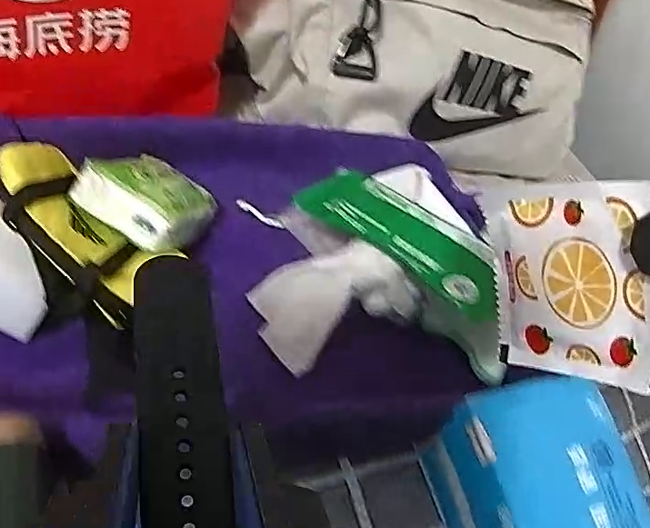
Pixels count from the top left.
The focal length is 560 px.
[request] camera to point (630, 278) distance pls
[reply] Looks like 15.2 cm.
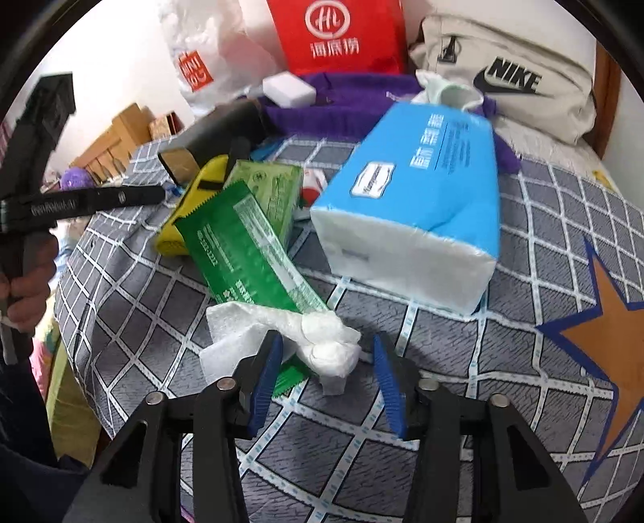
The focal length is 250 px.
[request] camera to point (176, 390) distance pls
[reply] Looks like 12.7 cm.
